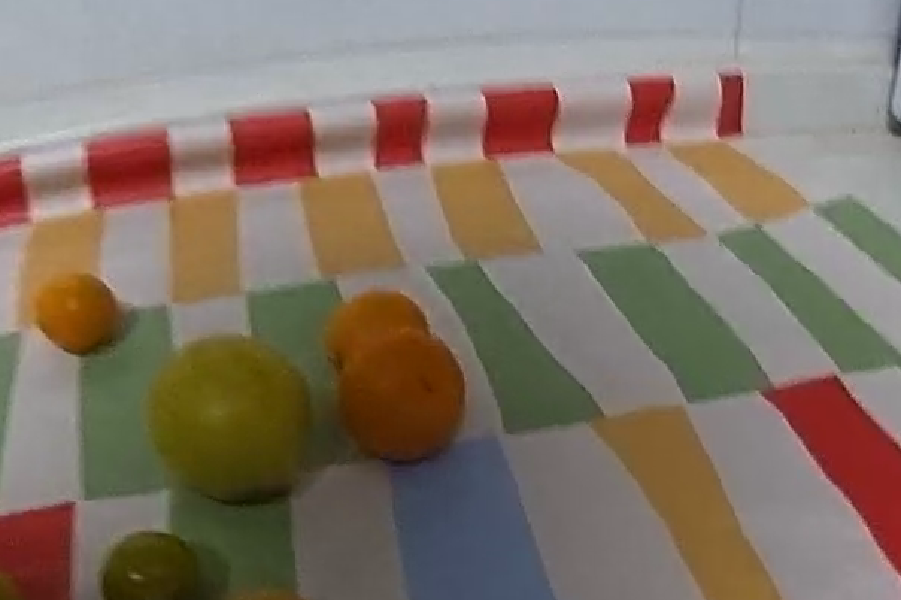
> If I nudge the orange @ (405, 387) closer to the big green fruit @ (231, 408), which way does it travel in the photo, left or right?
left
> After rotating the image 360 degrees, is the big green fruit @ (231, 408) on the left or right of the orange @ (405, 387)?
left
